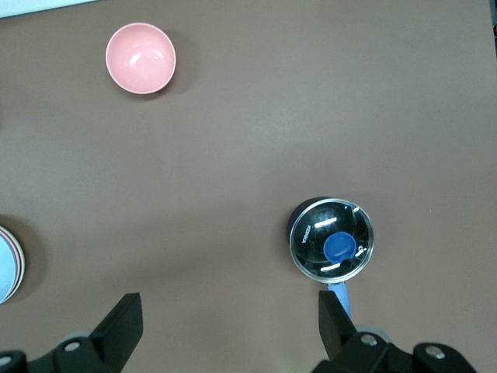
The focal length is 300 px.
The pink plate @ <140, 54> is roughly 13.6 cm across.
